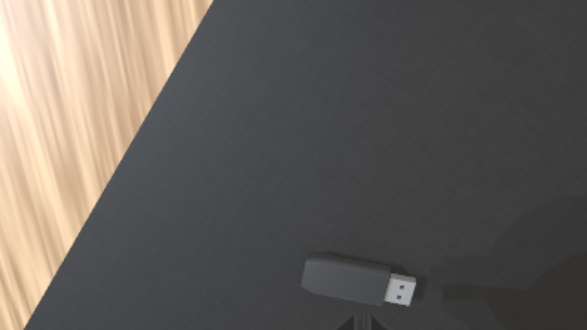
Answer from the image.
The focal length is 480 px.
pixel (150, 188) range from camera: 21.5 cm.
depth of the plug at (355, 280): 21.0 cm.
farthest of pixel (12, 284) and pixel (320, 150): Pixel (12, 284).
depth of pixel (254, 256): 22.0 cm.
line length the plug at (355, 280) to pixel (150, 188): 9.6 cm.
